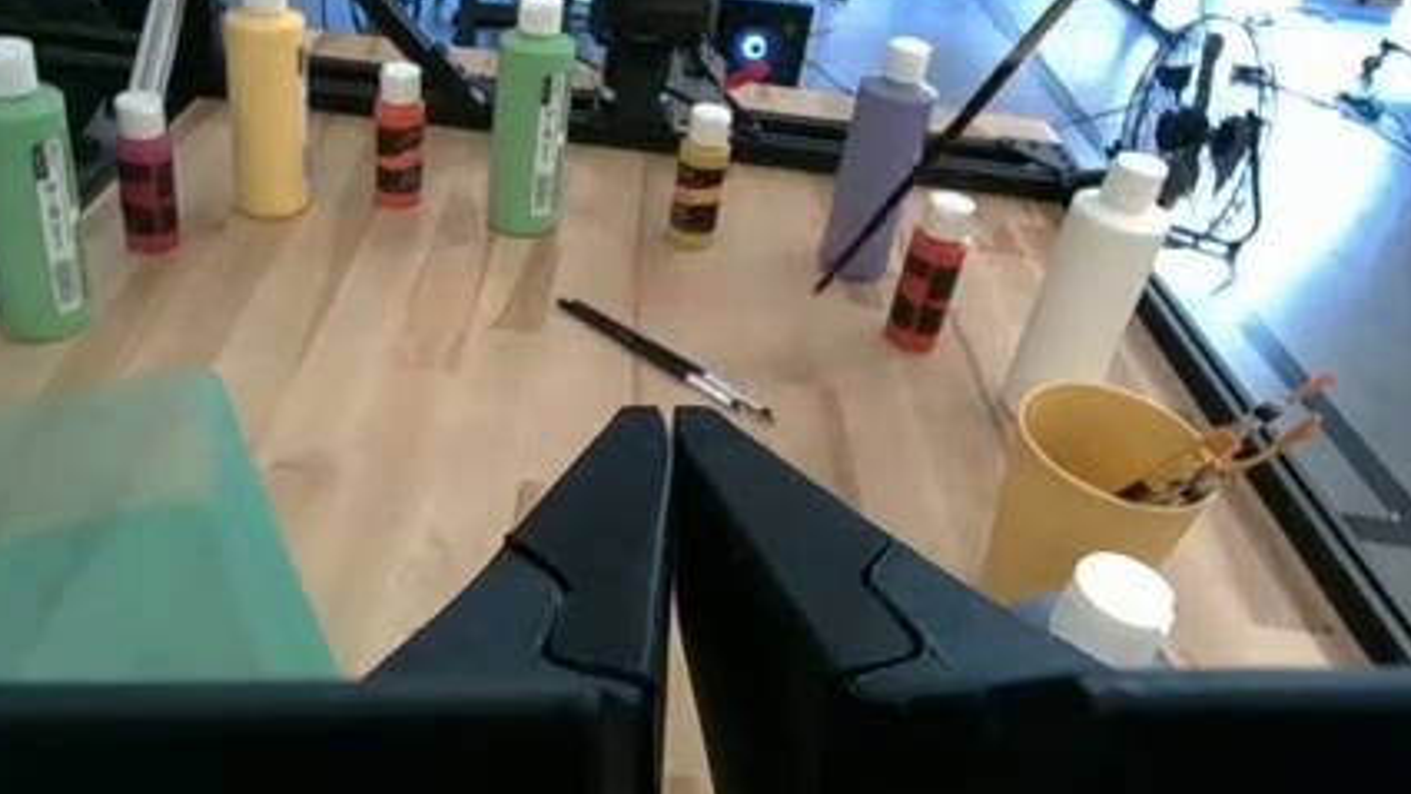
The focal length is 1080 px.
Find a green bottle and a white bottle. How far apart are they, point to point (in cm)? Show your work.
Green bottle: pixel (14, 134), depth ≈ 53.6 cm
White bottle: pixel (1113, 230), depth ≈ 55.6 cm
Offset in the image plane ≈ 55.9 cm
Depth offset = 55.6 − 53.6 = 2.0 cm
Total distance = √(offset in the image plane² + depth offset²) = √(55.9² + 2.0²) = 55.9 cm
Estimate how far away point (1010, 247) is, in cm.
81.7
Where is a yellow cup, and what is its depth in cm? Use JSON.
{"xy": [1100, 433], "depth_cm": 47.7}
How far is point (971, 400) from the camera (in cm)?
64.2
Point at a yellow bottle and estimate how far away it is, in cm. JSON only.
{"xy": [267, 31], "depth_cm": 66.5}
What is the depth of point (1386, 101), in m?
3.598
